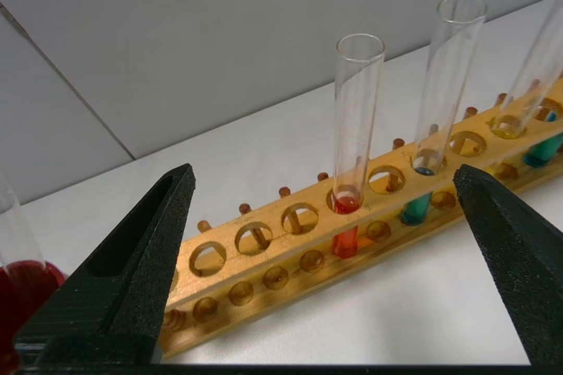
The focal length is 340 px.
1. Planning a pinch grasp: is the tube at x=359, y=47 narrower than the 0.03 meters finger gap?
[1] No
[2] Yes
[2] Yes
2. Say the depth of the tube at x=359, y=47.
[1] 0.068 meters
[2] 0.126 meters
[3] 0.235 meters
[2] 0.126 meters
